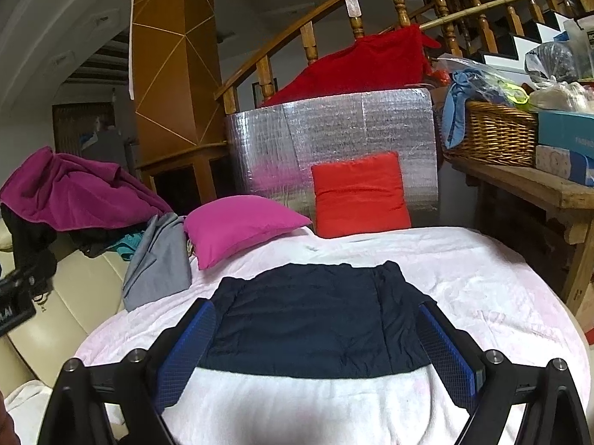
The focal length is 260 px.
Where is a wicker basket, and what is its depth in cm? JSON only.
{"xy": [497, 134], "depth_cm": 64.6}
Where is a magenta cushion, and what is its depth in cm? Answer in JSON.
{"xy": [240, 228], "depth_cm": 78.7}
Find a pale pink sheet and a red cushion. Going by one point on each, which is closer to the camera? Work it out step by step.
Pale pink sheet: at (480, 288), depth ≈ 51.6 cm
Red cushion: at (360, 194), depth ≈ 106.7 cm
Depths: 51.6 < 106.7
Closer: pale pink sheet
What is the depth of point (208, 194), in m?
1.119
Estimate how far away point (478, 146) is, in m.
0.707
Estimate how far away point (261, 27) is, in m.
3.170
